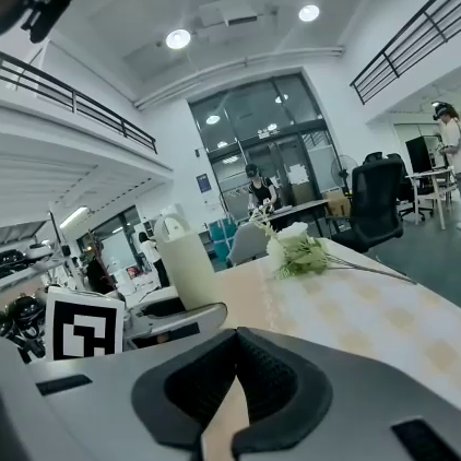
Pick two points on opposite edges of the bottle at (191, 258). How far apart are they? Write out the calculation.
Actual size ~ 5.7 cm
Endpoints: (166, 268), (206, 253)
Size in the image = sqrt((206 - 166)**2 + (268 - 253)**2) = 43 px
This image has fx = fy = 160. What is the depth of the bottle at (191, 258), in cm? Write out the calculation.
Distance = focal length * actual size / size in the image = 160 * 5.7 / 43 = 21.2 cm
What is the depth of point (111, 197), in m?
3.815
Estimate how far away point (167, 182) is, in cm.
417.5
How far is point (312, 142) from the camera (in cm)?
398.4
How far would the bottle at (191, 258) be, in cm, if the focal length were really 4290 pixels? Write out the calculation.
Distance = focal length * actual size / size in the image = 4290 * 5.7 / 43 = 568.7 cm
